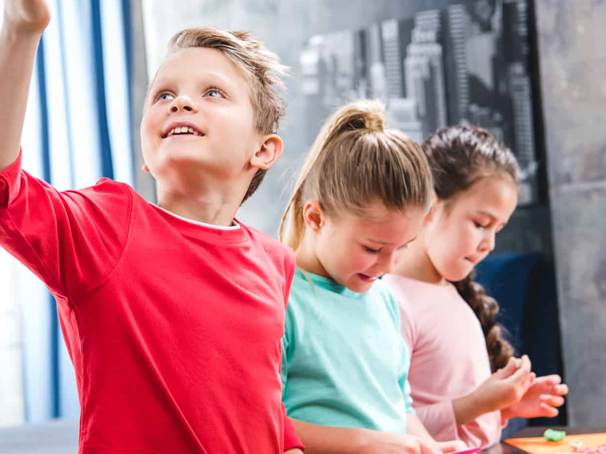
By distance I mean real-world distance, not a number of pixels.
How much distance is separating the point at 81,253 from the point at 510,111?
7.22 feet

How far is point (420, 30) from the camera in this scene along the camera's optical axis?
3.19 m

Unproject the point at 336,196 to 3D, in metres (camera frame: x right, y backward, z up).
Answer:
(0.05, -1.31, 0.04)

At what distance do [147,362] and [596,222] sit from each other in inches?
70.8

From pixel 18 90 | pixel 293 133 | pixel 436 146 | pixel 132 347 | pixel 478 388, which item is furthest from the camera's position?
pixel 293 133

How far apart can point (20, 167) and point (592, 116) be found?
6.40 ft

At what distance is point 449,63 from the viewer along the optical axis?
10.2ft

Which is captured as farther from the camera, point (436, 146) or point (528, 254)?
point (528, 254)

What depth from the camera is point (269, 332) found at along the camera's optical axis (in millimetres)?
1064

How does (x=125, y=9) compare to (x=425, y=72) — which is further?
(x=125, y=9)

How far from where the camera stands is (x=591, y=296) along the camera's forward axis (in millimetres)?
2506

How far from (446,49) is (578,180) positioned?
2.54 feet

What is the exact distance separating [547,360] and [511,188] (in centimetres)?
103

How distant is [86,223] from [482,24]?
229 centimetres

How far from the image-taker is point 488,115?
2.98m

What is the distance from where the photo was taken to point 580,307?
2.53m

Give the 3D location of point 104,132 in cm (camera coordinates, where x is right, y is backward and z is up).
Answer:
(-81, -411, 39)

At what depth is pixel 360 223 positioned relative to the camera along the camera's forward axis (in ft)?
4.24

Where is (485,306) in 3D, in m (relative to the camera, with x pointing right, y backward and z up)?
(0.34, -1.85, -0.15)

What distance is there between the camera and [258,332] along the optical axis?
1.05 metres

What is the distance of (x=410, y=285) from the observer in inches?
66.2

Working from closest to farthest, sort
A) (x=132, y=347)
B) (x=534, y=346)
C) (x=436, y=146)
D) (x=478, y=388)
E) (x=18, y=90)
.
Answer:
(x=18, y=90) < (x=132, y=347) < (x=478, y=388) < (x=436, y=146) < (x=534, y=346)

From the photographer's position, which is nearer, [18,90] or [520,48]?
[18,90]
